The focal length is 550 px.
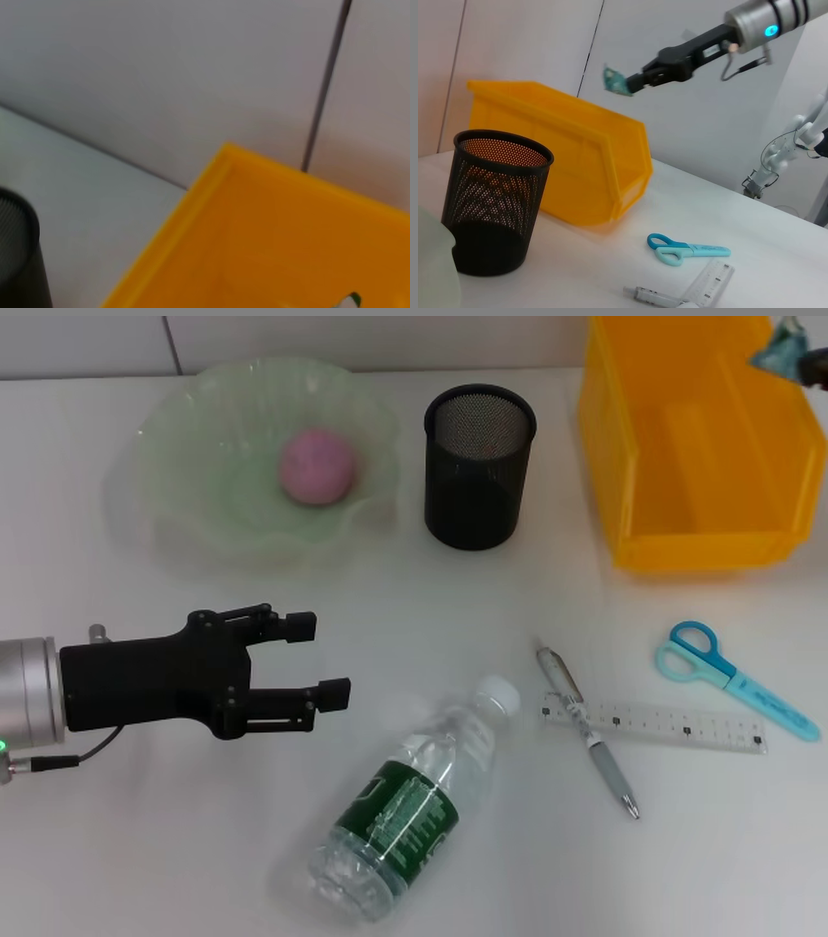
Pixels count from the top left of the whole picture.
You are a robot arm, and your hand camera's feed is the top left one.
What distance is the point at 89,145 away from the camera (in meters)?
0.524

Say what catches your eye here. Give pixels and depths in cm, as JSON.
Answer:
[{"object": "bin", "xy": [259, 275], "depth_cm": 40.8}]

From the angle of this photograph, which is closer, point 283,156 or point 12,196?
point 12,196

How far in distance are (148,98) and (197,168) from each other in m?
0.073

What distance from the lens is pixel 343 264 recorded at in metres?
0.368

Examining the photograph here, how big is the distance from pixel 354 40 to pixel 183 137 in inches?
6.70

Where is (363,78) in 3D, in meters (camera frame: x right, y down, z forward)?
(0.099, -0.047, 0.345)

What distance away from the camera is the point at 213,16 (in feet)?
1.205

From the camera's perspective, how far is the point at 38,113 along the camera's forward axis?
0.535 metres

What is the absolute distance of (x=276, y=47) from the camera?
0.360 meters

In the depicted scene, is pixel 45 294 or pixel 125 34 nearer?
pixel 45 294

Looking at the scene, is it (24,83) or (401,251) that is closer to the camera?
(401,251)

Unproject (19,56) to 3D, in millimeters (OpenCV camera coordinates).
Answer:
(-168, -88, 495)

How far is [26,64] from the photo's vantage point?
0.497 meters

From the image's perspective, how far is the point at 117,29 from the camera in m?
0.416

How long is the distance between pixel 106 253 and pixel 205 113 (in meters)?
0.133

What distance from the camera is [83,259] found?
417 mm

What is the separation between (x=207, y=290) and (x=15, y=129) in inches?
9.88
